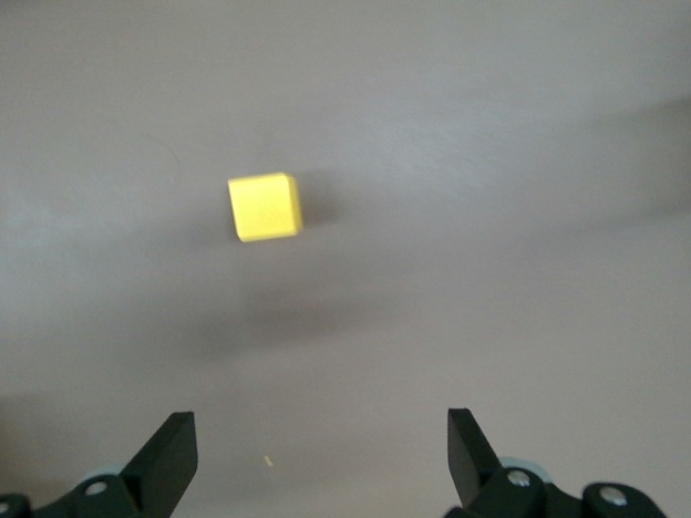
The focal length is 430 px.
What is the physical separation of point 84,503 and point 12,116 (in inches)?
16.68

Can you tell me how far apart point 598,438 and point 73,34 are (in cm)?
62.9

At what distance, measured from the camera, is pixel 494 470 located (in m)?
0.112

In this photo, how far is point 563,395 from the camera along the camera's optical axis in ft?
1.381

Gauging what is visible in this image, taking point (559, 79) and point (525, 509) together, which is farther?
point (559, 79)

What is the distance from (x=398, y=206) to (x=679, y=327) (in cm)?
29.7

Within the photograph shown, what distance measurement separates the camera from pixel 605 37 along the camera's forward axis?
36.6 centimetres

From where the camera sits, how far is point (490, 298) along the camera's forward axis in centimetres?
40.7

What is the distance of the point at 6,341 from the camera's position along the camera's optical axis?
0.427m

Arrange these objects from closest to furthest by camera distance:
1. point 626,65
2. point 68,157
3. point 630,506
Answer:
point 630,506 < point 626,65 < point 68,157

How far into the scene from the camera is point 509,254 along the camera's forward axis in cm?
39.9

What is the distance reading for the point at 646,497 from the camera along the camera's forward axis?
95mm

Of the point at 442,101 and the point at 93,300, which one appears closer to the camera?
the point at 442,101

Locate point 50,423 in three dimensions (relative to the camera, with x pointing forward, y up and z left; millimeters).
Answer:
(441, -170, 305)

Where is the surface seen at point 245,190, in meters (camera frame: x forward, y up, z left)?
(0.343, 0.054, 0.080)

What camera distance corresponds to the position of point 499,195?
0.391 metres

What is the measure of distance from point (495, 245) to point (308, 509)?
0.336 meters

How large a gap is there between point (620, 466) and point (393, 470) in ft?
0.767

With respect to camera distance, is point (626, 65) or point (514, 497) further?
point (626, 65)

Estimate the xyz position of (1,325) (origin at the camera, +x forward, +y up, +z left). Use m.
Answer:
(0.424, -0.066, 0.341)

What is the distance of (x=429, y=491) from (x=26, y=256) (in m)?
0.467

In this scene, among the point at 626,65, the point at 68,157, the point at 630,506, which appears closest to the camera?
the point at 630,506

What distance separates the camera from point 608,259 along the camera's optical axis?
0.397 meters
